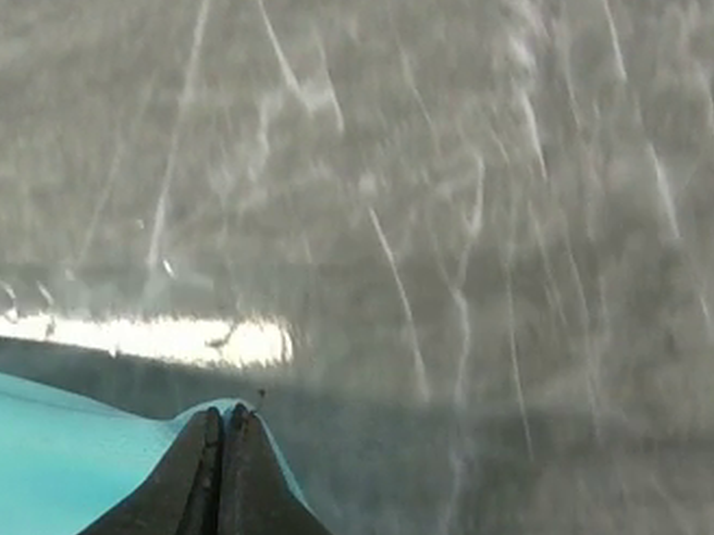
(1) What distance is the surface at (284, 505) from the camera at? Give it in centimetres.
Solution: 9.9
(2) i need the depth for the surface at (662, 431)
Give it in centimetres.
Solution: 22.6
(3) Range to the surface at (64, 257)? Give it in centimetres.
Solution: 26.7
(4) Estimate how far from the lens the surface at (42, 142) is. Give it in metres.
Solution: 0.273
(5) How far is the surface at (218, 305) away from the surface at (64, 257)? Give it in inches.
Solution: 2.2
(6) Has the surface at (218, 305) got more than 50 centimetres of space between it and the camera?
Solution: no
